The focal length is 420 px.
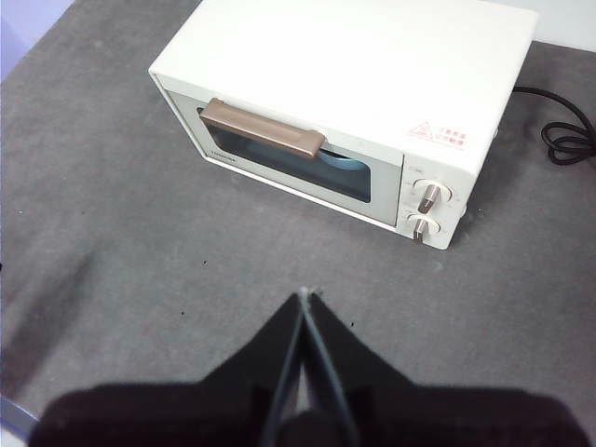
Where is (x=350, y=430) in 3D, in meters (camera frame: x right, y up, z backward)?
(0.007, -0.035, -0.070)

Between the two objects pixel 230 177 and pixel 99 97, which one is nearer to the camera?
pixel 230 177

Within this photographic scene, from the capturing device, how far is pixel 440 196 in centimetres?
40.1

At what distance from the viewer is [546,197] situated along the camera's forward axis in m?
0.548

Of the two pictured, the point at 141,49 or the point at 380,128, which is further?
the point at 141,49

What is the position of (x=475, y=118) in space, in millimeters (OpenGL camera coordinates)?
(149, 91, -371)

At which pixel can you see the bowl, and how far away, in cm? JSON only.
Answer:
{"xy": [334, 163], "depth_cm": 45.5}

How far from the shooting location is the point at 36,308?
1.867 feet

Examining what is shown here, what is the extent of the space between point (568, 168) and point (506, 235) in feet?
0.441

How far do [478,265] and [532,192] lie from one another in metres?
0.130

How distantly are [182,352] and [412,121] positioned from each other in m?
0.380

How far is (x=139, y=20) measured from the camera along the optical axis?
2.614ft

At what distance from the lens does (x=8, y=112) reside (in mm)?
734

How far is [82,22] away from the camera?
0.815m

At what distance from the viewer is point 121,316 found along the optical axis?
1.803 feet

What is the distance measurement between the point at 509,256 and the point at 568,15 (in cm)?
37.6

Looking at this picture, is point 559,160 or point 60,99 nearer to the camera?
point 559,160

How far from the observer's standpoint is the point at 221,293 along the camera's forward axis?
54.6cm

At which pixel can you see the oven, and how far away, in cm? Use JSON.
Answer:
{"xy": [354, 103], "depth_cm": 39.5}

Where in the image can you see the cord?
[563, 140]
